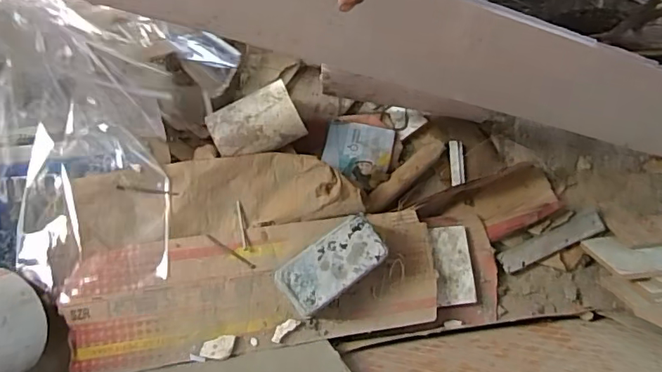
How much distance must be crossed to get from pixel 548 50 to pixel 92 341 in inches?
31.22

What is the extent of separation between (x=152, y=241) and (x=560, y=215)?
23.48 inches

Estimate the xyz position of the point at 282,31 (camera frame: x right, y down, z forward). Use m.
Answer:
(-0.056, -0.177, 0.591)

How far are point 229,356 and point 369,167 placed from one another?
13.11 inches

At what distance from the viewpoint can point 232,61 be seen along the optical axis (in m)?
0.695

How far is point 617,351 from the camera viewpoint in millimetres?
610

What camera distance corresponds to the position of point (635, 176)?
829mm

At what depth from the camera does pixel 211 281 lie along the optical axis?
2.230 ft

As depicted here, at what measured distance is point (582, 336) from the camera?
2.185 feet

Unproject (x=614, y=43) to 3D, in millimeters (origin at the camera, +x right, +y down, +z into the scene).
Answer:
(311, -157, 564)

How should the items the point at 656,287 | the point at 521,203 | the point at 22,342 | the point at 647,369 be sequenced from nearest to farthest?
the point at 647,369 → the point at 22,342 → the point at 656,287 → the point at 521,203

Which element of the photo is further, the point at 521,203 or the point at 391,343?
the point at 521,203

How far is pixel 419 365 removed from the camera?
0.631 m

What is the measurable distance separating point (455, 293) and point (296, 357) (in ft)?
0.800

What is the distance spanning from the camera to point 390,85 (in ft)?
2.432

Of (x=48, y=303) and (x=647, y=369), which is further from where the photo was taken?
(x=48, y=303)

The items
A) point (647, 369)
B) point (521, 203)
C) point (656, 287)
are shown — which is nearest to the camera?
point (647, 369)

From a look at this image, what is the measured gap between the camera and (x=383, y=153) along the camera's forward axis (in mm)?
789

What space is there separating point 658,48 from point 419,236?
0.362 meters

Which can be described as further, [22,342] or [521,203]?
[521,203]

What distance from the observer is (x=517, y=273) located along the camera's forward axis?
2.475 feet

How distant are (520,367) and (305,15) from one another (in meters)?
0.460

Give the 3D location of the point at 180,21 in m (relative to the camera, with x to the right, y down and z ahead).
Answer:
(-0.173, -0.189, 0.589)
